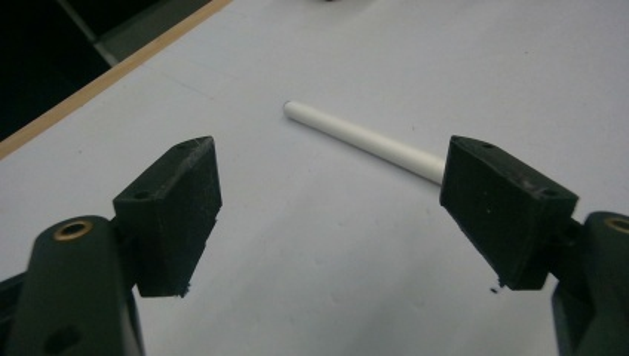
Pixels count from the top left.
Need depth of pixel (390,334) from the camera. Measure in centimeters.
Maybe 13.4 centimeters.
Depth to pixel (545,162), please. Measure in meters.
Maybe 0.164 meters.
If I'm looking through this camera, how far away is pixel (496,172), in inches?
Its depth is about 3.2 inches.
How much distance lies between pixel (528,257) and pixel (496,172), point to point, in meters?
I'd say 0.022 meters.
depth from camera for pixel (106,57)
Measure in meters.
That's 1.384 meters.
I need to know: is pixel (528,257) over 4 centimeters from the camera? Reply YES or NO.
YES.
